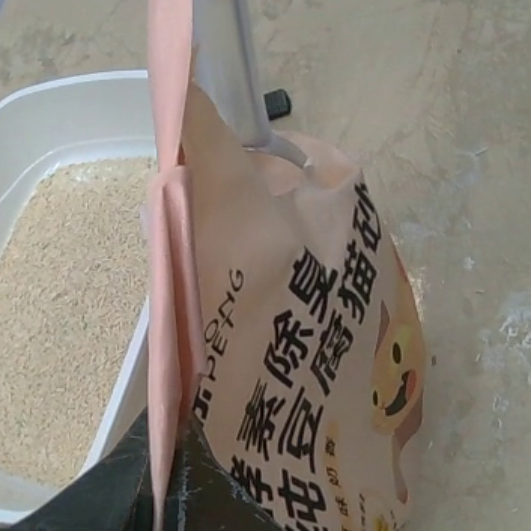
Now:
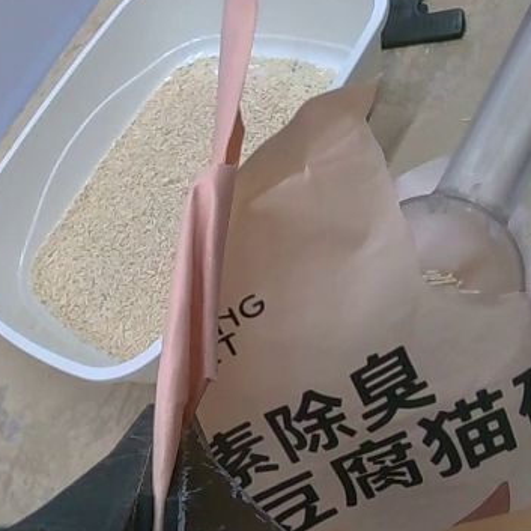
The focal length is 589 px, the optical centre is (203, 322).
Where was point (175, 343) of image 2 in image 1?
moved
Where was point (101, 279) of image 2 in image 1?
[12, 406]
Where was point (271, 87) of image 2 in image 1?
[132, 187]
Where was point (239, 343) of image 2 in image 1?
hidden
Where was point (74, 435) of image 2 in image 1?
out of view
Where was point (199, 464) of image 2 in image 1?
on the gripper
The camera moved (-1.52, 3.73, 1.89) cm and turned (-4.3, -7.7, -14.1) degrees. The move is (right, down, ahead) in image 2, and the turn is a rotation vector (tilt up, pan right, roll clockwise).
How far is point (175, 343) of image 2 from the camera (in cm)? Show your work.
Match in image 1: it moved, so can't triangulate
Estimated depth ~ 11.0 cm
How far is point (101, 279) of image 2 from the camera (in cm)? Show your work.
Match in image 1: (12, 406)
Lens distortion: small
Without the rotation = (12, 406) rotated by (4.3, 7.7, 14.1) degrees = (88, 322)
Parallax in y = 322 - 279 = 43 px
Pixels from centre = 322 - 322 = 0 px
Depth = (focal length * move down - pixels from centre * move ahead) / parallax = (589 * 3.73 - 0 * 1.89) / 43 = (2196.97 - 0) / 43 = 2196.97 / 43 = 51.1 cm
